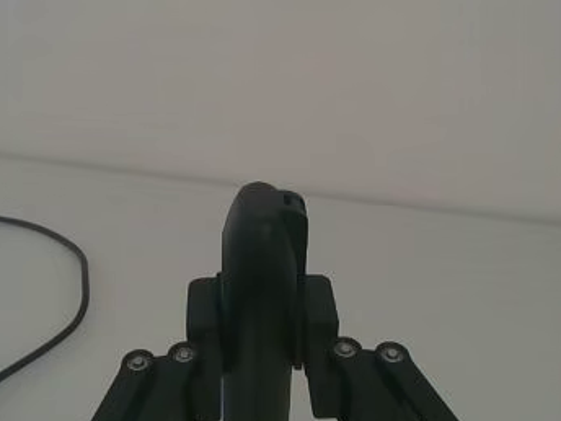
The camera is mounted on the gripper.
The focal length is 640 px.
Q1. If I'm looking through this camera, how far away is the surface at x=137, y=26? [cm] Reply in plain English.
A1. From the viewpoint of this photo, the surface at x=137, y=26 is 51.1cm away.

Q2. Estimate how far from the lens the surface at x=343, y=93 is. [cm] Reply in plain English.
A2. The surface at x=343, y=93 sits 51.5cm from the camera.

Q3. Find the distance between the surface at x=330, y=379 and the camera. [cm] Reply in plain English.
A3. The camera sees the surface at x=330, y=379 at a depth of 15.3cm.

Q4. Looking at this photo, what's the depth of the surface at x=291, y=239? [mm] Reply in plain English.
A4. The estimated depth of the surface at x=291, y=239 from the camera is 159mm.

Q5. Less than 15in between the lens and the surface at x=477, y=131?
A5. No.

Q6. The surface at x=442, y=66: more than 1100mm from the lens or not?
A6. No.

